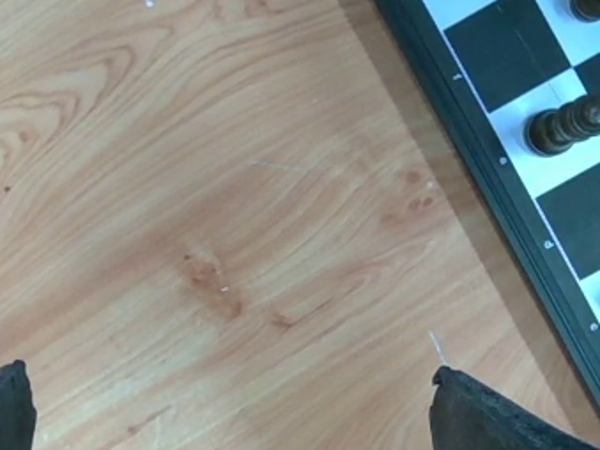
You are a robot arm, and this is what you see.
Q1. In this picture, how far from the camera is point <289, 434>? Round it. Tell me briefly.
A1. The z-distance from the camera to point <289, 434> is 12in.

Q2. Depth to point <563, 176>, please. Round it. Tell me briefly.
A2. Point <563, 176> sits 12in from the camera.

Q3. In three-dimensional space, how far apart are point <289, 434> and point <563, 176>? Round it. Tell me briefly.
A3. The vector from point <289, 434> to point <563, 176> has a length of 6in.

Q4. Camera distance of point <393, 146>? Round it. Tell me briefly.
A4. The distance from the camera to point <393, 146> is 12in.

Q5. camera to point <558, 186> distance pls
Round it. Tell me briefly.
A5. Seen from the camera, point <558, 186> lies at a depth of 12in.

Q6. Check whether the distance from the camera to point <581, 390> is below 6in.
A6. No.

